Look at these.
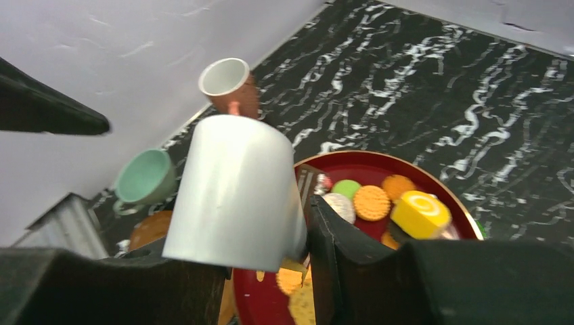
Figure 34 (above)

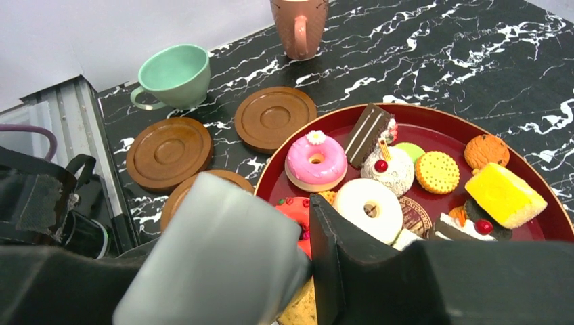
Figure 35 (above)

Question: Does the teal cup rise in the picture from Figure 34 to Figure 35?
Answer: yes

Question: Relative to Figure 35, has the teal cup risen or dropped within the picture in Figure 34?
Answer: dropped

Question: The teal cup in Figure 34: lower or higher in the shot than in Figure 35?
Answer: lower

